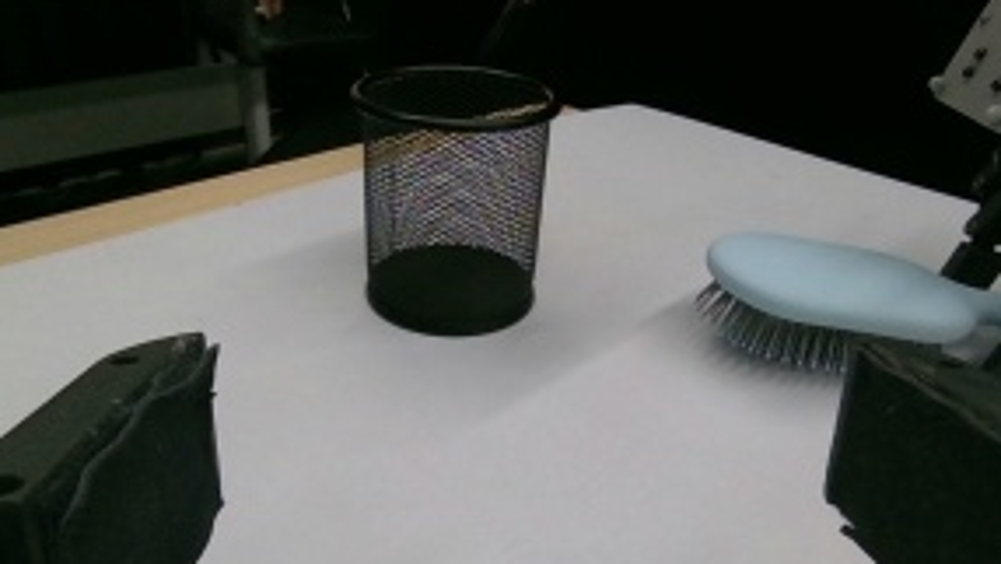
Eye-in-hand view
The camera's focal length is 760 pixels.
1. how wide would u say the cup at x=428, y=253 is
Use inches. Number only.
3.0
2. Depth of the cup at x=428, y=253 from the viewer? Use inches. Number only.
12.9
